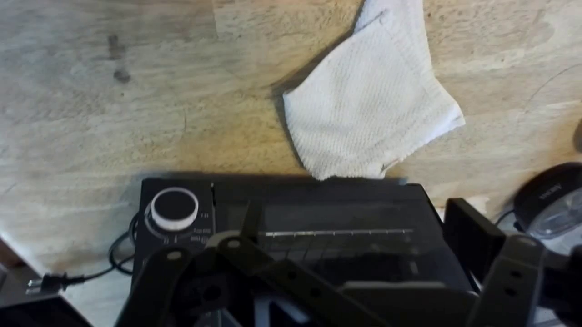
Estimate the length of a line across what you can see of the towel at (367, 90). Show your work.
Real span ≈ 16.6 cm
Edge pixels: (285, 120), (432, 68)
Span in the image = √((432 - 285)² + (120 - 68)²) = 156 px
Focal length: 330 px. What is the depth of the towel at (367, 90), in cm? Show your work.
Distance from the camera = focal length · real span / span in the image = 330 · 16.6 / 156 = 35.1 cm
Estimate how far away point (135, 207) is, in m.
0.402
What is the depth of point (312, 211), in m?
0.396
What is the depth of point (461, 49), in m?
0.354
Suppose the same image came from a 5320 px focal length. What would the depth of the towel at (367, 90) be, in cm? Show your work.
Distance from the camera = focal length · real span / span in the image = 5320 · 16.6 / 156 = 566.1 cm
